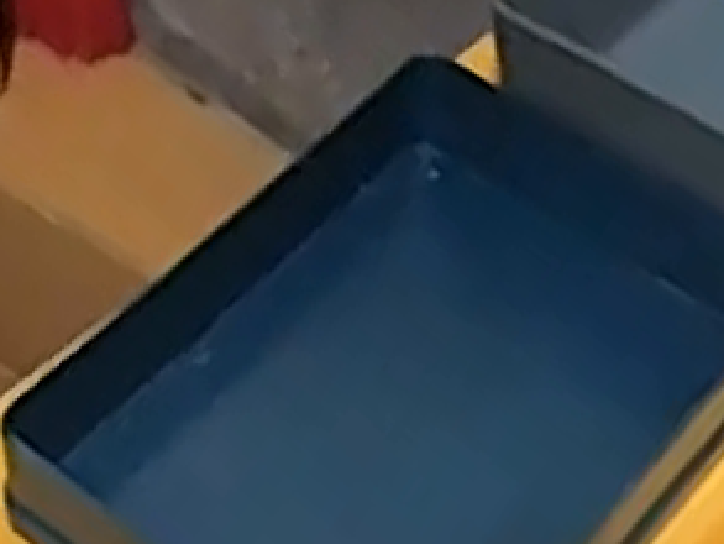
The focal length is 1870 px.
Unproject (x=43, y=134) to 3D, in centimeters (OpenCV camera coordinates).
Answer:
(-21.2, -9.1, 123.2)

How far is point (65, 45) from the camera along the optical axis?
123.3cm

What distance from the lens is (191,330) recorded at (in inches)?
16.13

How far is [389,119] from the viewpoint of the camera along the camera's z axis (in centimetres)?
44.0

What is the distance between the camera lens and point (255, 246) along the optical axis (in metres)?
0.414

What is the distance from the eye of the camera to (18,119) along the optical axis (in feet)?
4.015

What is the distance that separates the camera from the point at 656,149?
1.416ft

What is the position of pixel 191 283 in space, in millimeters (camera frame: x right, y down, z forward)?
(-37, 2, 402)

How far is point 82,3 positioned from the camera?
122.1cm

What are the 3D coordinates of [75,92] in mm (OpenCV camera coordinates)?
(-191, -120, 1235)

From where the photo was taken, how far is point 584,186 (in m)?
0.435

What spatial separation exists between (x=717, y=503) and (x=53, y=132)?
35.19 inches

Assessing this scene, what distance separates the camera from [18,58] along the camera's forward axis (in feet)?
4.018
